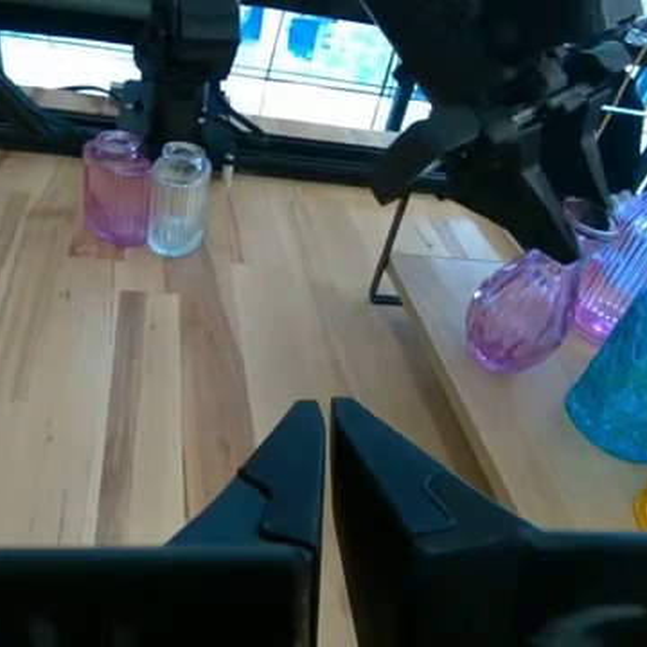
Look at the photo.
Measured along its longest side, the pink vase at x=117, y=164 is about 9 cm.
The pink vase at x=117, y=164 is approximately 5 cm in width.
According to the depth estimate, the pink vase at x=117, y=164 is 46 cm from the camera.
